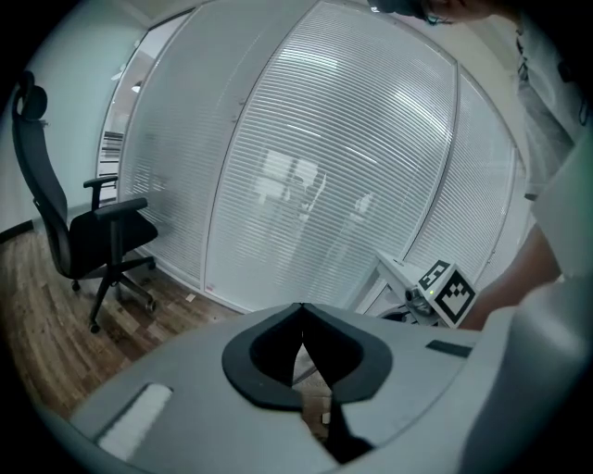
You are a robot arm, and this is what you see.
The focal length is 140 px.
Query: what is distance of the spot at pixel (x=176, y=233) to the camera
Round it.
Result: It's 75 cm away.
Query: How far away does the spot at pixel (x=388, y=194) sit from the point where this was shot? Round it.
Result: 62 cm from the camera.
Query: distance the spot at pixel (x=400, y=133) and the spot at pixel (x=406, y=193)
Round it.
Result: That's roughly 31 cm.
Query: How far is the spot at pixel (x=186, y=221) from me, looking through this camera? Round it.
Result: I'd estimate 72 cm.
Query: Tell me the distance from the viewpoint to the spot at pixel (x=298, y=150). Round it.
Result: Close to 58 cm.
